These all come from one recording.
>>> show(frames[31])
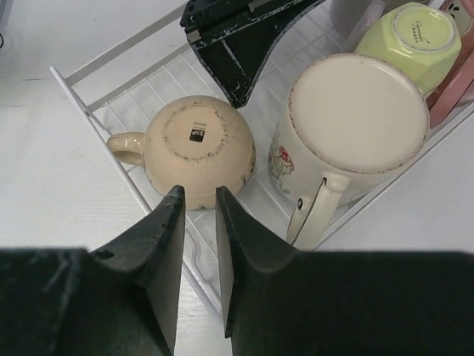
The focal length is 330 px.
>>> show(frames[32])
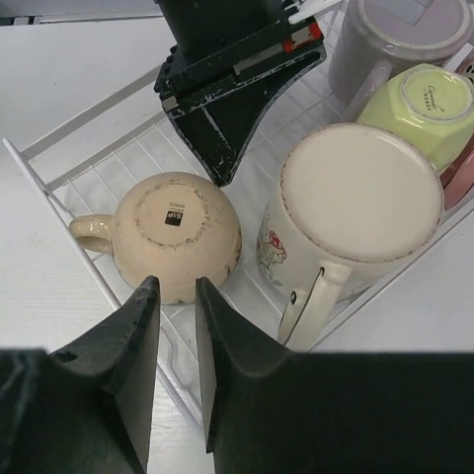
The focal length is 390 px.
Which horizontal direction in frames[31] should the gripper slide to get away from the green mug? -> Left.
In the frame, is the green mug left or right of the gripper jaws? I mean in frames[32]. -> Right.
